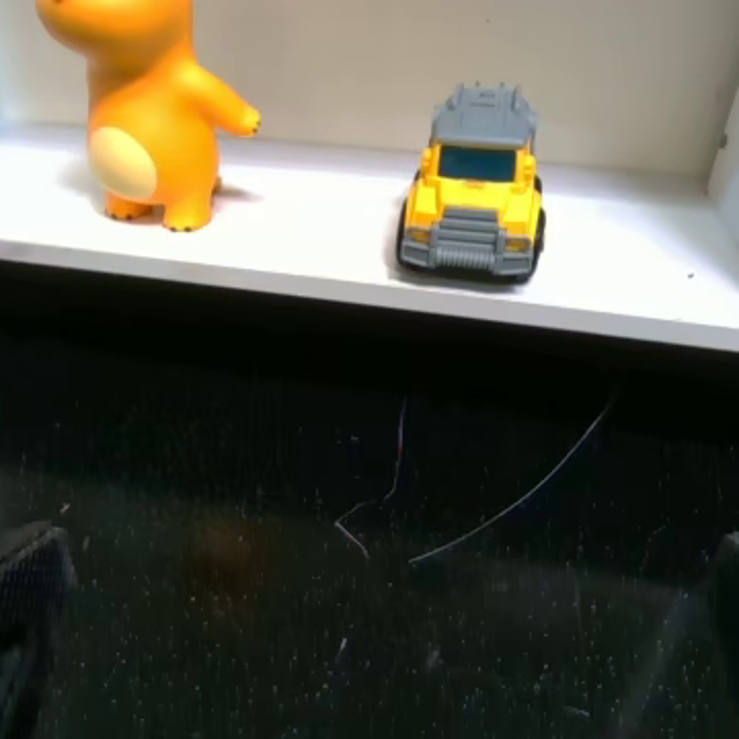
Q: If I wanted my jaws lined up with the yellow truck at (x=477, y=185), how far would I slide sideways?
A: 3.8 cm to the right.
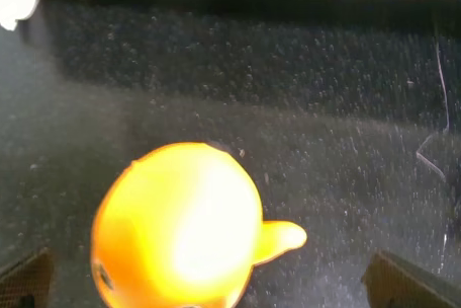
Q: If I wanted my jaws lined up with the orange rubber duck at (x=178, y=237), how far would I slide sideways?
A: 0.4 cm to the left.
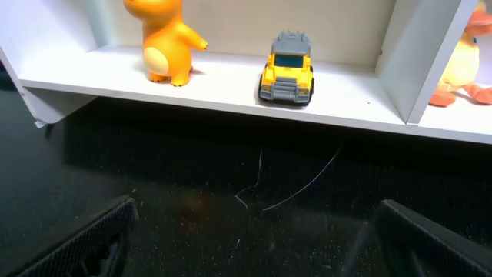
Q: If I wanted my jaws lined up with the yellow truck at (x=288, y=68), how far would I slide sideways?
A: 3.8 cm to the right.
